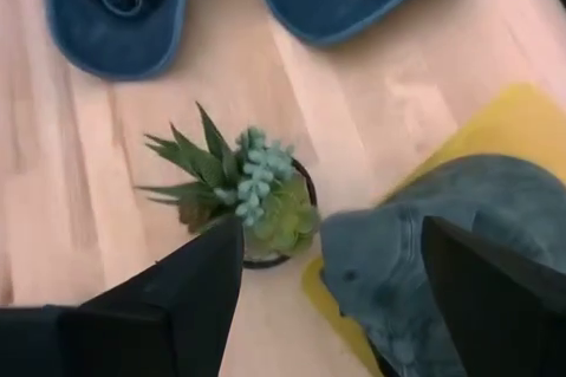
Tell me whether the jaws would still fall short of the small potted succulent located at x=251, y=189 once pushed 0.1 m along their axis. Yep
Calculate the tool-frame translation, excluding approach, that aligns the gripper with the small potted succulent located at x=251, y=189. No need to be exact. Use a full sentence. The alignment correction needed for the small potted succulent located at x=251, y=189 in the tool frame is 0.04 m left and 0.05 m down.
